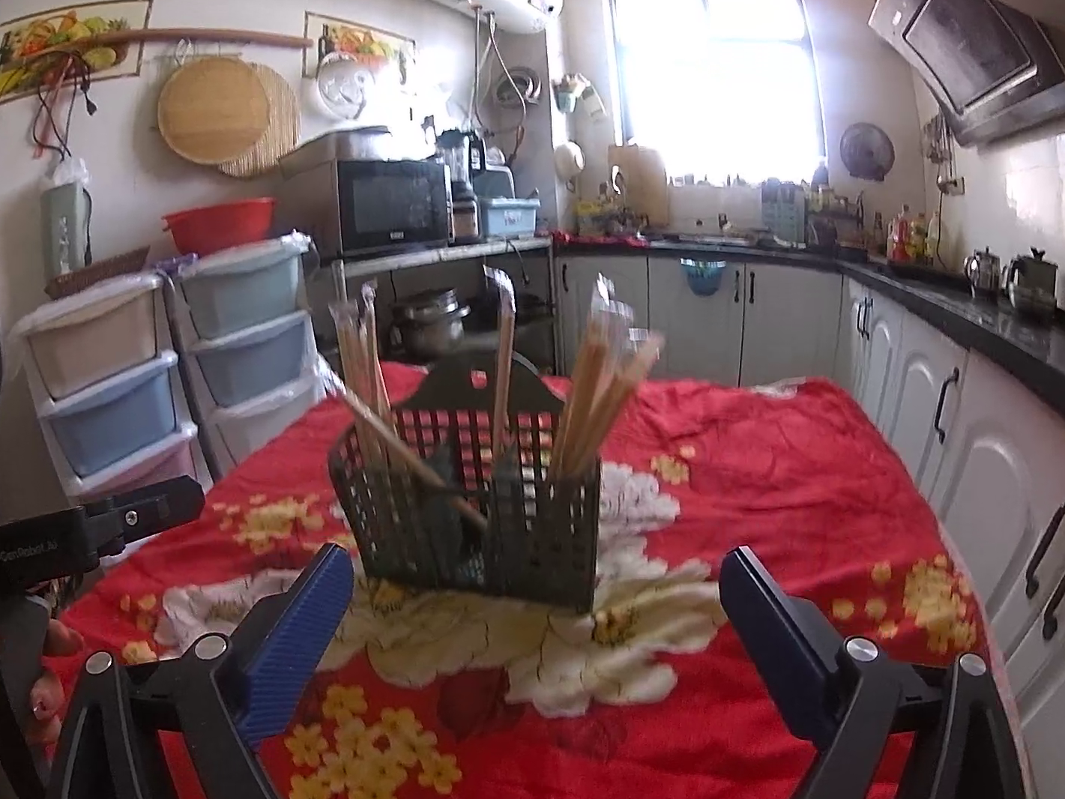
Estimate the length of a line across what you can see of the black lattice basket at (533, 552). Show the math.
Actual span: about 16.5 cm
Edge pixels: (457, 590), (471, 353)
Apparent span = sqrt((471 - 457)^2 + (590 - 353)^2) = 237 px
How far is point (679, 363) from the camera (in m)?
1.913
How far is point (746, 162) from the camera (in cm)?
191.3
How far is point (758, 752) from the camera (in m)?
0.173
